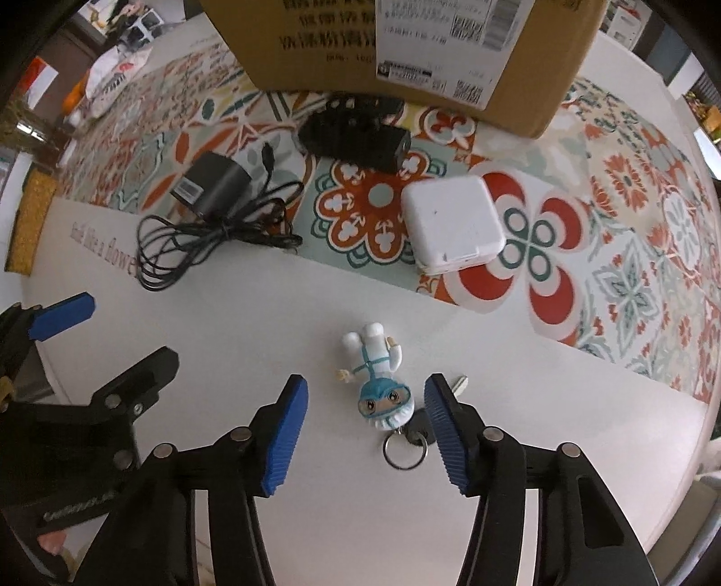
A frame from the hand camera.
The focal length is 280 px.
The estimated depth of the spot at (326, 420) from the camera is six inches.
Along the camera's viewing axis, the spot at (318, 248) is six inches out.
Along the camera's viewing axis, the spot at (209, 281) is seven inches out.
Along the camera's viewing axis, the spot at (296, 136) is seven inches out.
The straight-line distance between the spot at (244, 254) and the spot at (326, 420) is four inches.
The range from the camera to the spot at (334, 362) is six inches.
